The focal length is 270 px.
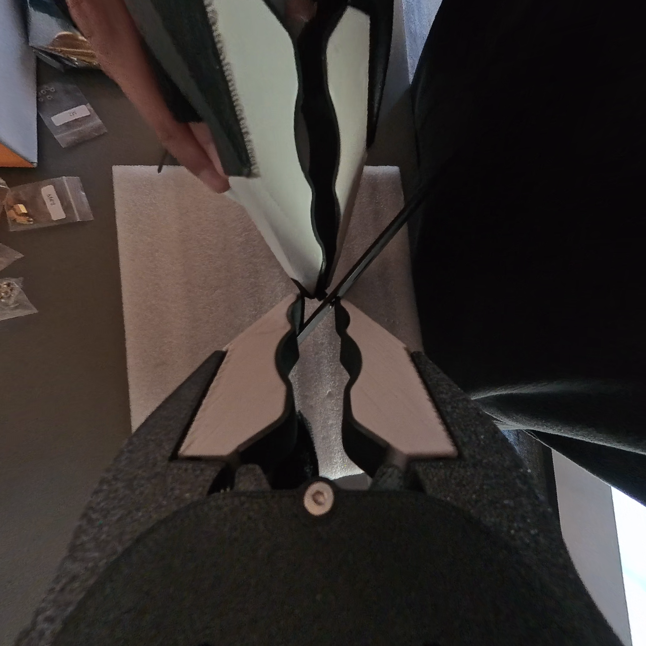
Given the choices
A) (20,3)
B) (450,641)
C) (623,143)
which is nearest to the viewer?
(450,641)

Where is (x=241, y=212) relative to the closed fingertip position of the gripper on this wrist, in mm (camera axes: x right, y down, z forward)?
(-79, -93, 111)

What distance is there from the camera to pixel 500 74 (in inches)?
6.69

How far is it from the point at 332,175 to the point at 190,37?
58 mm

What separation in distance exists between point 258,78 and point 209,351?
216 millimetres

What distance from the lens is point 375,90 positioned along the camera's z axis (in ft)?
0.352

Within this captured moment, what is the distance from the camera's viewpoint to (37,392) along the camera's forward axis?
0.742 ft

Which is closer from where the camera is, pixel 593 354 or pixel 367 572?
pixel 367 572

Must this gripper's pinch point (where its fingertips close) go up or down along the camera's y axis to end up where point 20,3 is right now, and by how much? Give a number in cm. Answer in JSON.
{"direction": "up", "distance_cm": 25.5}

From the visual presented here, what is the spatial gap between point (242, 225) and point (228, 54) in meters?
0.203

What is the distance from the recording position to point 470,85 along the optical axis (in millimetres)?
195

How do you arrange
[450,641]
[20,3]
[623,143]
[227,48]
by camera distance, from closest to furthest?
[450,641] < [227,48] < [623,143] < [20,3]

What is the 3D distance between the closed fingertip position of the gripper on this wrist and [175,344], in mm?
166

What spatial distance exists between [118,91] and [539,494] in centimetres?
39.9

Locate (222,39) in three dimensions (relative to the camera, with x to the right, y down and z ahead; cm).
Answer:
(-2.5, -7.1, 6.8)

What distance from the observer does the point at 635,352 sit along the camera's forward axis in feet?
0.399

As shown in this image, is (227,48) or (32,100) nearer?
(227,48)

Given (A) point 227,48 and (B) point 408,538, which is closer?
(B) point 408,538

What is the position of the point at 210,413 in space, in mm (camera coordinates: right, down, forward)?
(-30, 24, 72)

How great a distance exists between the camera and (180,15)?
0.201 feet

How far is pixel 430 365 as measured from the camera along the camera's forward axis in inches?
3.51

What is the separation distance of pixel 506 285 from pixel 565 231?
4.4 cm

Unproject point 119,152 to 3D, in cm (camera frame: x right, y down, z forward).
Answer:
(-18.8, -15.7, 25.1)

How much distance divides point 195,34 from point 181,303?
0.709 ft

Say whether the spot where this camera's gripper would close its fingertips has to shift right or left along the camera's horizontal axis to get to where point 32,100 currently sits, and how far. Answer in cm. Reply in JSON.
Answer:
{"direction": "left", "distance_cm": 25.3}

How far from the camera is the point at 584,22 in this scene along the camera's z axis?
0.410ft

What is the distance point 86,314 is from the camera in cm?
23.7
